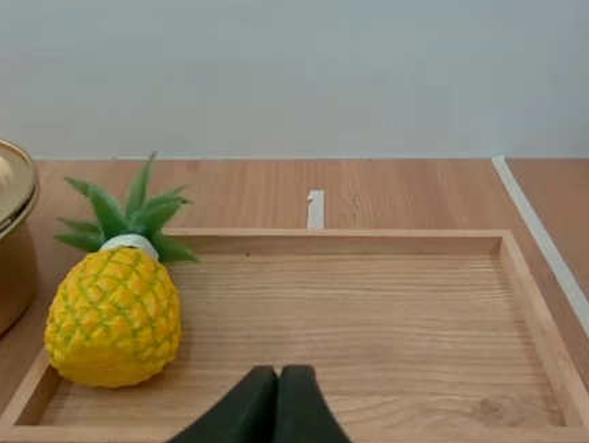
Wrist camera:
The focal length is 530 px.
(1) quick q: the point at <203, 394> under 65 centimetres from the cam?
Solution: Yes
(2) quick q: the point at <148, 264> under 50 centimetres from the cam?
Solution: Yes
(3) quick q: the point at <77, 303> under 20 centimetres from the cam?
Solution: No
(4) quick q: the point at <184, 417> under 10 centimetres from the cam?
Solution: No
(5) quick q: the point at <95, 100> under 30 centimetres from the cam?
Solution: No
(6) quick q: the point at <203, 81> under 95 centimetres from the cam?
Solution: Yes
